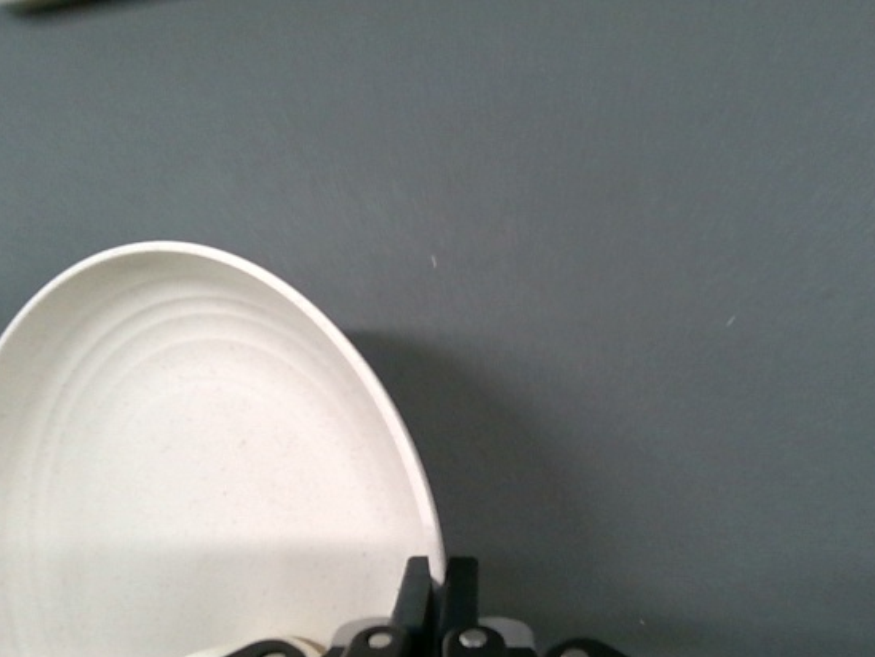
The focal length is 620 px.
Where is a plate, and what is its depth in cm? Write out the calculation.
Pixel: (190, 477)
Endpoints: (78, 263), (218, 645)
Size in the image = √((218 − 78)² + (645 − 263)²) = 407 px
Actual size ≈ 12.0 cm
Distance from the camera = focal length × actual size / size in the image = 620 × 12.0 / 407 = 18.3 cm
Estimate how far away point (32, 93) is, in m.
0.266
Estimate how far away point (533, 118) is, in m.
0.218
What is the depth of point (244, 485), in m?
0.184
